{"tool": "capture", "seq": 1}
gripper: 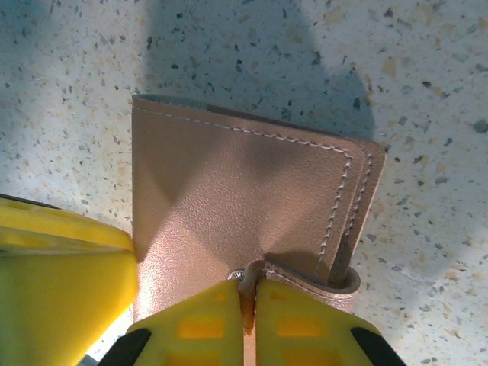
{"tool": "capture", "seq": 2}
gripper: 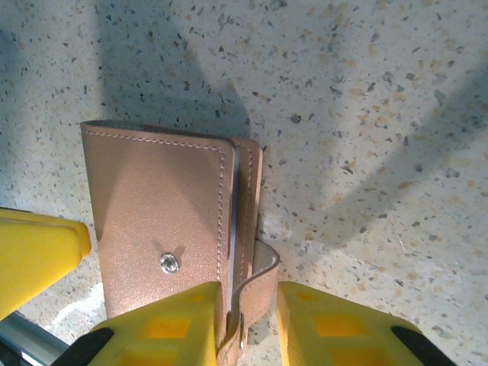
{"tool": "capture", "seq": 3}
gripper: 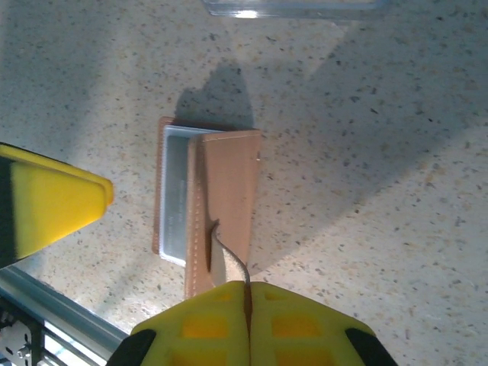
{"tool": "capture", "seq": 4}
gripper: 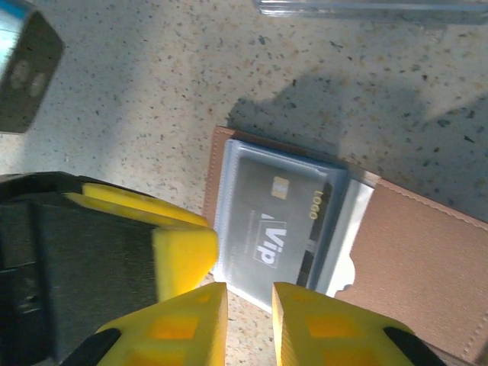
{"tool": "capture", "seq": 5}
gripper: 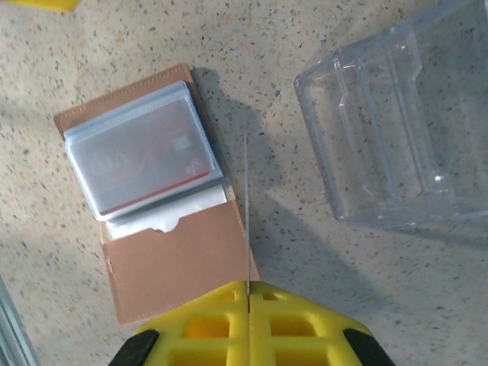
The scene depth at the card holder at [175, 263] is twenty centimetres.
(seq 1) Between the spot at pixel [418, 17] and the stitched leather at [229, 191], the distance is seven centimetres.
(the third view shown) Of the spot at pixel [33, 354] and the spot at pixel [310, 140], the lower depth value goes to the spot at pixel [310, 140].
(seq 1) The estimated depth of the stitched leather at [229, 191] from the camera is nine centimetres.
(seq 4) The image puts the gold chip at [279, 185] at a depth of sixteen centimetres.
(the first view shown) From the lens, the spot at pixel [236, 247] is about nine centimetres away.
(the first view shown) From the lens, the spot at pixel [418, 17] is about seven centimetres away.
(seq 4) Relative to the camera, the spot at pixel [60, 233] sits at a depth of nine centimetres.
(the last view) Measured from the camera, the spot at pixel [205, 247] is twenty centimetres away.
